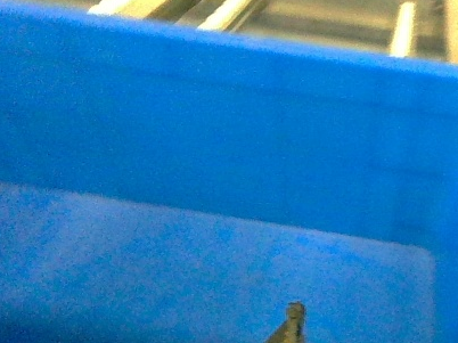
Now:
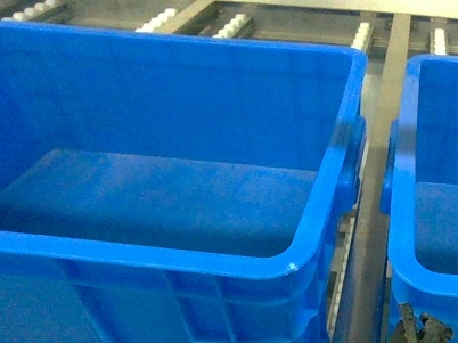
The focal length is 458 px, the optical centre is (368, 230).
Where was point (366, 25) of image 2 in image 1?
[410, 7]
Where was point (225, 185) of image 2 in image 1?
[246, 260]
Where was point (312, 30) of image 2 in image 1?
[340, 7]
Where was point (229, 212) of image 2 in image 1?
[256, 314]
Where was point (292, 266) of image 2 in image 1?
out of view
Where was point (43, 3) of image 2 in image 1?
out of view
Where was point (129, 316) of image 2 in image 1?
out of view
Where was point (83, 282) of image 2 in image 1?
out of view
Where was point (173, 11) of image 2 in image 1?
out of view
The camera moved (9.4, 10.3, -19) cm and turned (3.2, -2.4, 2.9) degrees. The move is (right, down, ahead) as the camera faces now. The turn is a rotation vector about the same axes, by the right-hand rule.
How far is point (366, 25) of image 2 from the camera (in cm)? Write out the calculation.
In image 1: (410, 7)
Lens distortion: small
With the camera's turn undone = (410, 7) rotated by (-3.2, 2.4, -2.9) degrees = (418, 35)
Parallax in x = 418 − 366 = 52 px
Pixels from centre = 418 − 368 = 50 px
Depth = (focal length × move right − pixels from centre × move ahead) / parallax = (458 × 9.4 − 50 × (-19)) / 52 = (4305.2 − (-950)) / 52 = 5255.2 / 52 = 101.1 cm
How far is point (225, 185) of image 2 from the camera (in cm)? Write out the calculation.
In image 1: (246, 260)
Lens distortion: small
With the camera's turn undone = (246, 260) rotated by (-3.2, 2.4, -2.9) degrees = (268, 291)
Parallax in y = 291 − 185 = 106 px
Pixels from centre = 291 − 230 = 61 px
Depth = (focal length × move down − pixels from centre × move ahead) / parallax = (458 × 10.3 − 61 × (-19)) / 106 = (4717.4 − (-1159)) / 106 = 5876.4 / 106 = 55.4 cm
